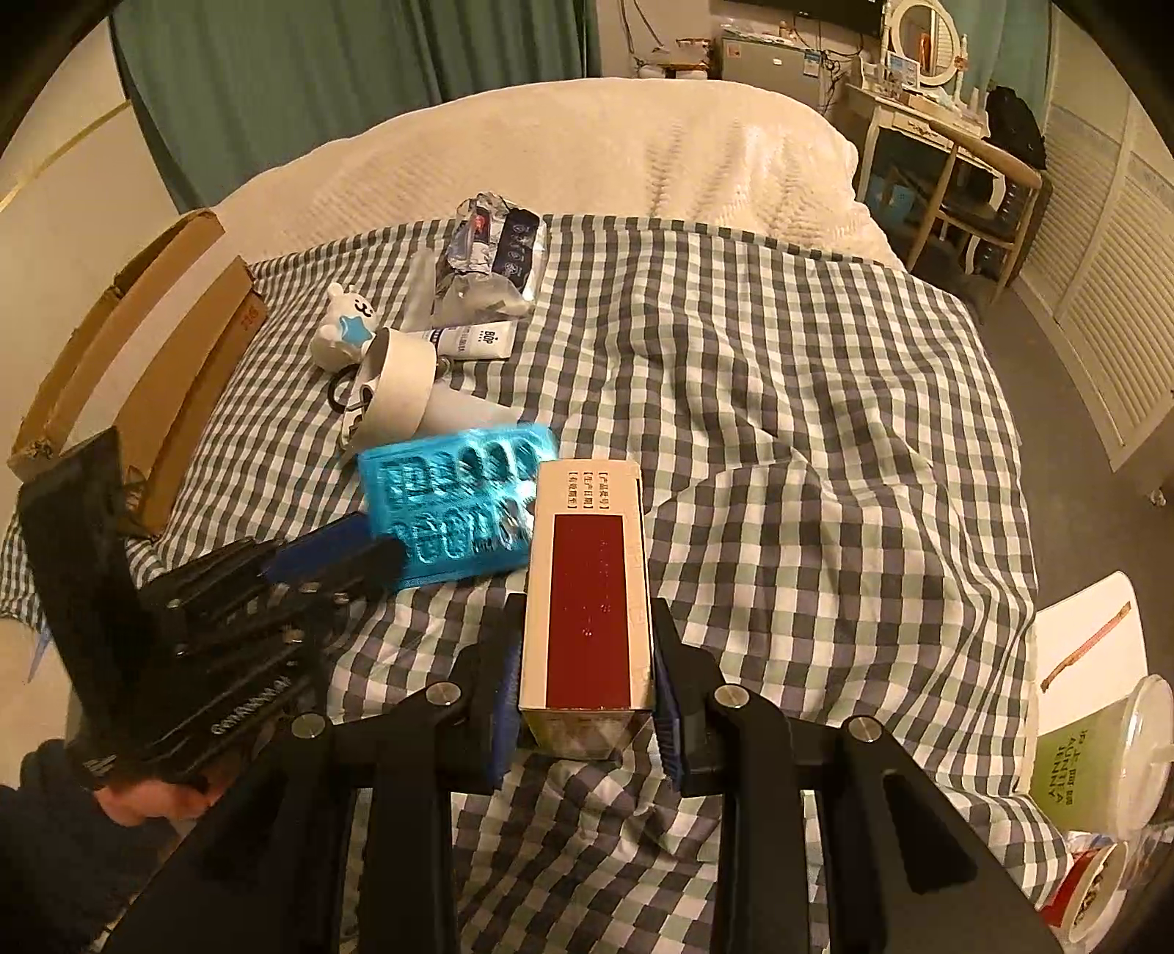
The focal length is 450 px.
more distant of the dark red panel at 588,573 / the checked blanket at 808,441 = checked blanket
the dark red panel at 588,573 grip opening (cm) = 1.7
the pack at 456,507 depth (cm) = 18.6
